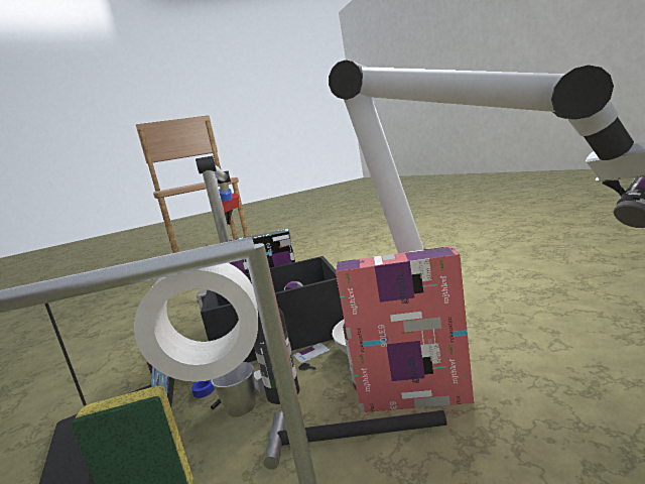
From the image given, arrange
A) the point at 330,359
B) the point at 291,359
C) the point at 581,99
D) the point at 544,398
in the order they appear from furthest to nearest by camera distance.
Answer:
the point at 330,359, the point at 291,359, the point at 544,398, the point at 581,99

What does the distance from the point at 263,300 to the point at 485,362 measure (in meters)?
0.656

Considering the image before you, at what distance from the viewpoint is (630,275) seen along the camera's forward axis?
1.078 meters

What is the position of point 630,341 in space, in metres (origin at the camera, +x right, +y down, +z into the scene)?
(0.660, 0.213, 0.789)

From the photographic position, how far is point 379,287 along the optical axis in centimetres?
65.5

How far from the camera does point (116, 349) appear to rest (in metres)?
1.220

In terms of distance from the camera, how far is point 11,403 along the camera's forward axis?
998mm

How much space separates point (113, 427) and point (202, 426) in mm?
504

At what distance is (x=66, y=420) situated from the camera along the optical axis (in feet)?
2.803

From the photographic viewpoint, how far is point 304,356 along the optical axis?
0.964 m

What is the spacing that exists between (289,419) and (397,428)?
1.169ft

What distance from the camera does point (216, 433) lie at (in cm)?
74.2

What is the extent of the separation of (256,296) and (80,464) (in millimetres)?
661

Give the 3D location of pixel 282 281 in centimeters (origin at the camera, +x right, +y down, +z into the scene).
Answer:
(-13.2, 13.2, 122.2)

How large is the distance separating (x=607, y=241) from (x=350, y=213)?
1822mm

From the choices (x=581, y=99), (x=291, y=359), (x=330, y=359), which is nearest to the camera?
(x=581, y=99)

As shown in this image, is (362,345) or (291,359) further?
(291,359)

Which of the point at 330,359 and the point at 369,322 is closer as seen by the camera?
the point at 369,322

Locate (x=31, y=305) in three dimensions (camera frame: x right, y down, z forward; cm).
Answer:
(-24.1, 5.2, 30.5)

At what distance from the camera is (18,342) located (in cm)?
145.0

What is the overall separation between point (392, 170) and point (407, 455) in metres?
0.615

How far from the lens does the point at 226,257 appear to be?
32.7 cm

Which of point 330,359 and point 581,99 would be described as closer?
point 581,99
